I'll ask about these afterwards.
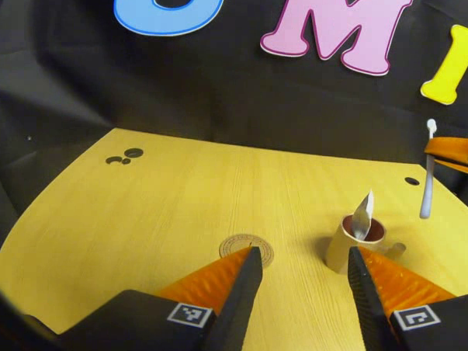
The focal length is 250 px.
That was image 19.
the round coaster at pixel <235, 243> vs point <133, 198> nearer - The round coaster at pixel <235, 243>
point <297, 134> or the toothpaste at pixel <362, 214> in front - The toothpaste at pixel <362, 214>
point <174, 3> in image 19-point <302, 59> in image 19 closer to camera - Point <174, 3> in image 19
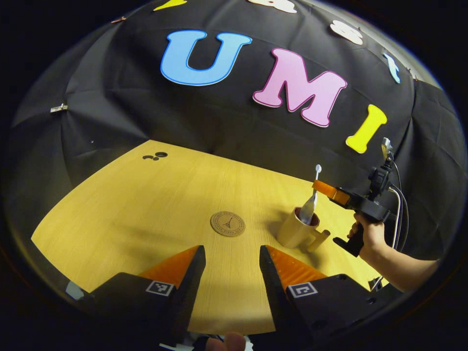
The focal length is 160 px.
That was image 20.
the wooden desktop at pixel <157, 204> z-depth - 14 inches
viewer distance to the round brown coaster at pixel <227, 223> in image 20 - 15 inches
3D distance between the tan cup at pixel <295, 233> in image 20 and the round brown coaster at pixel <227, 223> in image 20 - 7 inches
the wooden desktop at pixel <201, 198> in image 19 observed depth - 20 inches
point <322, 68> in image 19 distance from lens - 21 inches
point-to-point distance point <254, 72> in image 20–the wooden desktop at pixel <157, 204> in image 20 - 23 inches
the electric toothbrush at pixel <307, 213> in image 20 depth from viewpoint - 13 inches
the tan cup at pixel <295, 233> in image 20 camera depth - 13 inches
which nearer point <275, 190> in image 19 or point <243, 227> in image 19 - Point <243, 227> in image 19
